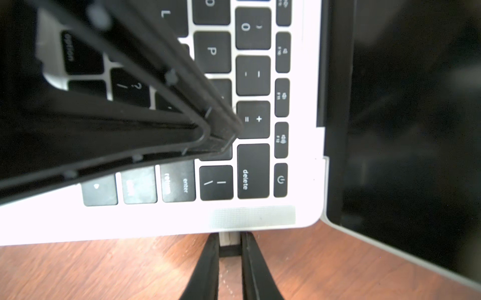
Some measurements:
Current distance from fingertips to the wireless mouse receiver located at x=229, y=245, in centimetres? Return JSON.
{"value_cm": 0.4}
